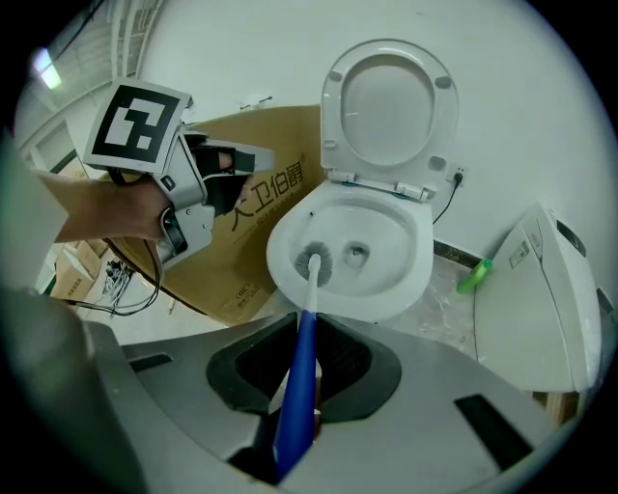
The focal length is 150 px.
camera range to the spot at column 350, row 179 (cm) = 41
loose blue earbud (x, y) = Not in the image.
greater camera distance (the spot at column 264, row 158, the white toilet bowl) = white toilet bowl
measured depth of the spot at column 220, row 149 (cm) = 10
